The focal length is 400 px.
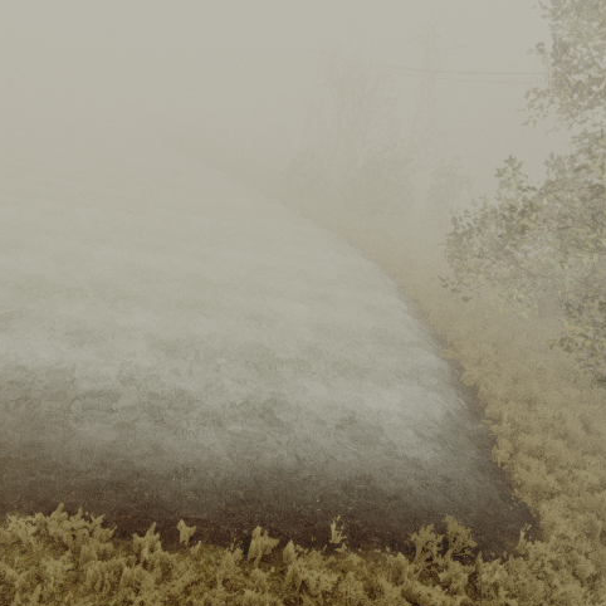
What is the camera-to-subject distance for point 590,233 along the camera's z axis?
8.54 meters

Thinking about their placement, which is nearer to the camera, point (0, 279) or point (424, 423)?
point (424, 423)

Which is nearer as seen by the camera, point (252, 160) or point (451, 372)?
point (451, 372)

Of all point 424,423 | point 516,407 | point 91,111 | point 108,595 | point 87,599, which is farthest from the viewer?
point 91,111

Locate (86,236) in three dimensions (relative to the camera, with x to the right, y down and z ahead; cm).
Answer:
(-918, -279, 1693)

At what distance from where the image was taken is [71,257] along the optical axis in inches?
581

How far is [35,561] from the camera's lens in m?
5.36

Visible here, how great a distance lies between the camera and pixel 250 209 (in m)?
27.3

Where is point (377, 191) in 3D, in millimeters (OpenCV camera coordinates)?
(5469, -8136, 29694)

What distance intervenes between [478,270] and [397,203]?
17.2 meters

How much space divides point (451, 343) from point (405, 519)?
830 centimetres

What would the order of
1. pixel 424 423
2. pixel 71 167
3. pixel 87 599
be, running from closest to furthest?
pixel 87 599 < pixel 424 423 < pixel 71 167

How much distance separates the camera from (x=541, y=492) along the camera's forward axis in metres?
8.67

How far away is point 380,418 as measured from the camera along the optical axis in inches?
394

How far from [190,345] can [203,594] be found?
6579 mm

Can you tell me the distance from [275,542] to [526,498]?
5607 mm

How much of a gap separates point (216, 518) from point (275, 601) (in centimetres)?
161

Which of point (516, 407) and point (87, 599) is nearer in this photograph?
point (87, 599)

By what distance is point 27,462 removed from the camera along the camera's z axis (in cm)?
667

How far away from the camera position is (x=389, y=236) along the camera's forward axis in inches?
962

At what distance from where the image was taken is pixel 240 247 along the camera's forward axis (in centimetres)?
2033
